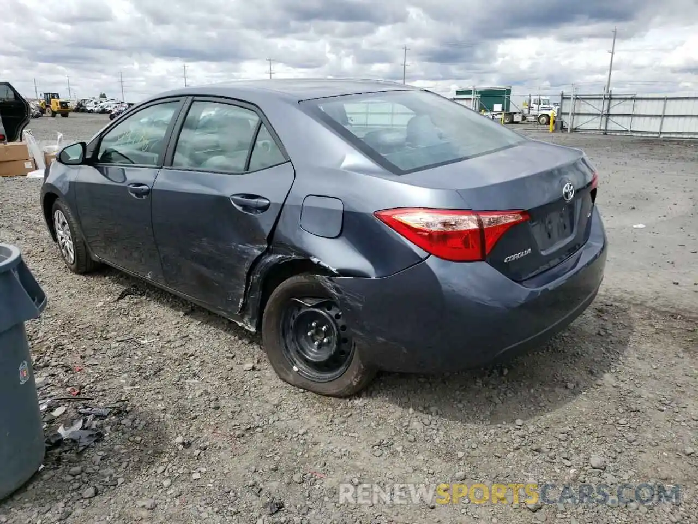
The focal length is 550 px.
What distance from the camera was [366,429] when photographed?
287 centimetres

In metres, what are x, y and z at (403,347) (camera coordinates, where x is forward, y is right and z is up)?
(2.64, 0.26, -0.41)

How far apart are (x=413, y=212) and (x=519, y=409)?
51.1 inches

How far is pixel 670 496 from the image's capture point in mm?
2340

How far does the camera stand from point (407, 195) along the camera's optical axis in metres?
2.51

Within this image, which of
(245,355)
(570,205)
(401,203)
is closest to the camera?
(401,203)

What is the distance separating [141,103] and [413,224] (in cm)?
268

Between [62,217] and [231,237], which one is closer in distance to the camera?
[231,237]

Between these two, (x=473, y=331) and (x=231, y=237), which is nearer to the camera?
(x=473, y=331)

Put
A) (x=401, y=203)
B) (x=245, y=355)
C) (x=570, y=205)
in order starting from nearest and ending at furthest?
(x=401, y=203)
(x=570, y=205)
(x=245, y=355)

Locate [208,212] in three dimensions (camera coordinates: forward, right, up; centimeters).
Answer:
(329, -83, 30)

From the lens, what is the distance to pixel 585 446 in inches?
105

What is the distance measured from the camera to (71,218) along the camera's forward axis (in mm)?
4730

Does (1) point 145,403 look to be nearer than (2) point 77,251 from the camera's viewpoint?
Yes

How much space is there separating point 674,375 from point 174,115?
139 inches

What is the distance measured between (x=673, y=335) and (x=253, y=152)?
3006 millimetres

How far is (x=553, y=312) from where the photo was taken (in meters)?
2.76

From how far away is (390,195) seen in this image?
2549 millimetres

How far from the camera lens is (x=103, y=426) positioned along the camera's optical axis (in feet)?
9.44

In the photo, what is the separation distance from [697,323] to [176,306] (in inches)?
152

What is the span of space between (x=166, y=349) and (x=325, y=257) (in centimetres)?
162

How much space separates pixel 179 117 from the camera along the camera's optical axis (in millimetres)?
3689

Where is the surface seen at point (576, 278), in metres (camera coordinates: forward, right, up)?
(2.89, 1.19, -0.08)
